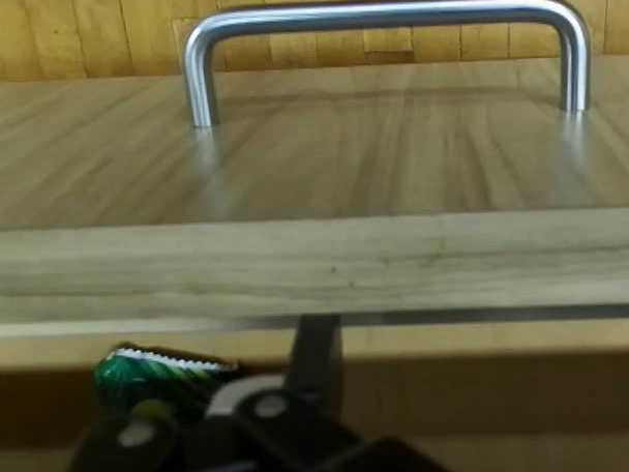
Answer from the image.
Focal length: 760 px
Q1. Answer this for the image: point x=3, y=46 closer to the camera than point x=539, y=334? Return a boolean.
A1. False

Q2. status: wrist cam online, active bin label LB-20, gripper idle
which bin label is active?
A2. LB-20

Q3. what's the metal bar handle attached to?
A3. It's attached to the light wood-grain panel.

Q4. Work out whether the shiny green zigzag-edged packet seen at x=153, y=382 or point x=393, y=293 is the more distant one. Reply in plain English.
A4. The shiny green zigzag-edged packet seen at x=153, y=382 is farther.

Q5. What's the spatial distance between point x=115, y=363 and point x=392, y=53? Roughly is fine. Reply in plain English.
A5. I'd say 0.70 m.

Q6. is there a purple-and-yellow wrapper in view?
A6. No, none in view.

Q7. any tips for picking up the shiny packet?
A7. Pinch it gently, don't crush it.

